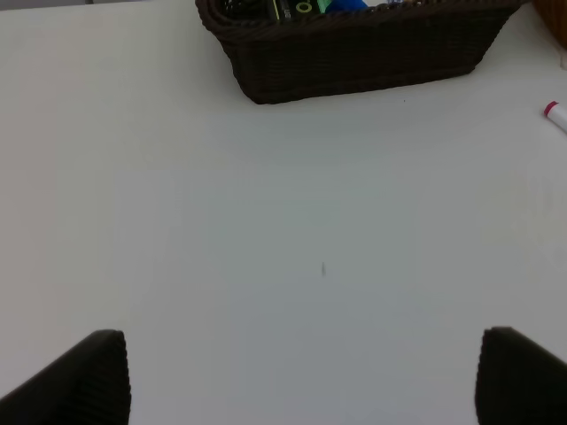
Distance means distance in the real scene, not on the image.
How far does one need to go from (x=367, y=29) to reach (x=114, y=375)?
41.4 centimetres

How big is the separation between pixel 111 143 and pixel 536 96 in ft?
1.38

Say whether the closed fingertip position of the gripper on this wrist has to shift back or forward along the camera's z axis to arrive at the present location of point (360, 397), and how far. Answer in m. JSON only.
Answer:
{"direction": "forward", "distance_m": 0.246}

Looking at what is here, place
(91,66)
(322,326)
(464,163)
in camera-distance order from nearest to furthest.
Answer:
(322,326) → (464,163) → (91,66)

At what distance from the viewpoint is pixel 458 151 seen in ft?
1.64

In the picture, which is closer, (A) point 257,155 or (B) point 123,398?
(B) point 123,398

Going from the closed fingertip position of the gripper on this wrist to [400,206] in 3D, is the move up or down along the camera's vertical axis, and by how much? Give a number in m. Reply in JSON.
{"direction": "up", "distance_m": 0.038}

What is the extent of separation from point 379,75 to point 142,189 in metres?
0.25

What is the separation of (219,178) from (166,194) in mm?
48

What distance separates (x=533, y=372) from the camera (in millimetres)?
98

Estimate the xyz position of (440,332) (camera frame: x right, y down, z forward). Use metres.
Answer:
(0.112, 0.085, 0.396)

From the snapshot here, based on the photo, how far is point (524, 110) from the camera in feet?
1.74

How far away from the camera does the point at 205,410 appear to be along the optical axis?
36.6 cm

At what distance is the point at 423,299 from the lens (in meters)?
0.41

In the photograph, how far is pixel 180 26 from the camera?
614mm

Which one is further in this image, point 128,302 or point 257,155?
point 257,155

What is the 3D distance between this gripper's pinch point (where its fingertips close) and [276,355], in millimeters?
273

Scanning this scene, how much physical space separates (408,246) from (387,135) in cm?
12.6

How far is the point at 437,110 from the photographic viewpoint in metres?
0.53

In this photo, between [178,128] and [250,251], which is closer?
[250,251]

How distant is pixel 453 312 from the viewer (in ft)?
1.33

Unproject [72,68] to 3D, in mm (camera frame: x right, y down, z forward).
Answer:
(-228, -156, 572)

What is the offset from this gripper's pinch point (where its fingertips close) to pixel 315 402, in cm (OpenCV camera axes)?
(1.5, 9.7, 24.4)

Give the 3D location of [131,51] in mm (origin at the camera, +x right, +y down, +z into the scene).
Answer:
(-170, -178, 588)

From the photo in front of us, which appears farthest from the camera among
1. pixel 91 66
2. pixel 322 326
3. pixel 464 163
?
pixel 91 66

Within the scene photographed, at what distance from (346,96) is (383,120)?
4.8 cm

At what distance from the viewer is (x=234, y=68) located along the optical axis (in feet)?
1.65
